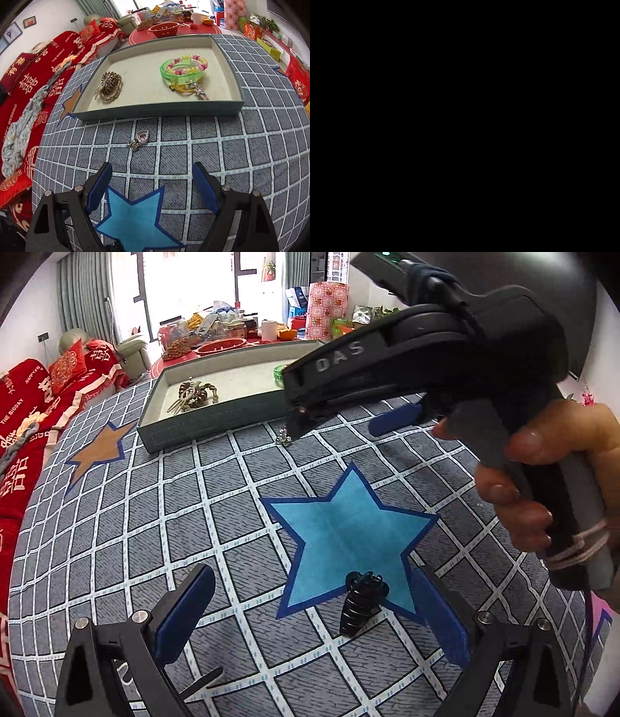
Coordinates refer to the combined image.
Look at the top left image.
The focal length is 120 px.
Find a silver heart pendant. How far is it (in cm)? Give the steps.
Location: (139, 139)
Edges: (132, 148), (147, 130)
Size in pixels = √((147 − 132)² + (148 − 130)²) = 23 px
Real size ≈ 3.3 cm
Distance = focal length × real size / size in pixels = 120 × 3.3 / 23 = 17.2 cm
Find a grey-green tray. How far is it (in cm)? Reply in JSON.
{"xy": [159, 111], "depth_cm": 15.8}
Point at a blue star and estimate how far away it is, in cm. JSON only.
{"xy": [136, 217], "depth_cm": 12.3}
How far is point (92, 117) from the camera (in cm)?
20.0
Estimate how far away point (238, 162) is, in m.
0.113
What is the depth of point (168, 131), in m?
0.158
